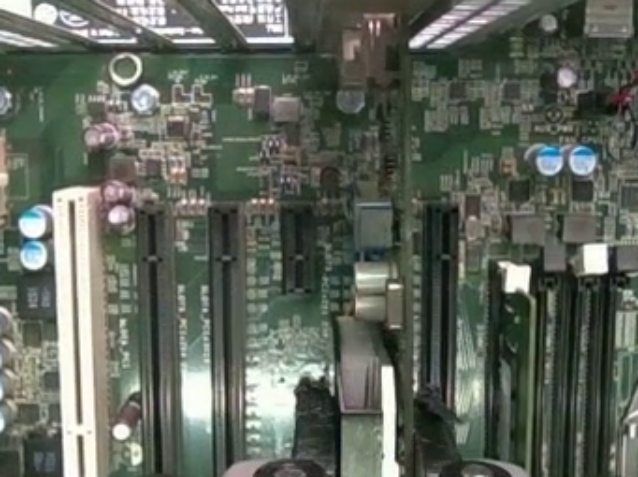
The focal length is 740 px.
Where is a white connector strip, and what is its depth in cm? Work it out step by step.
Pixel: (77, 204)
Edges: (59, 342), (106, 340)
Apparent size = √((106 − 59)² + (342 − 340)²) = 47 px
True size ≈ 1.3 cm
Distance = focal length × true size ÷ apparent size = 740 × 1.3 ÷ 47 = 20.5 cm
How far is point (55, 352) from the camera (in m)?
0.215
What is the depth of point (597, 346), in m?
0.216
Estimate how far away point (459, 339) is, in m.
0.218
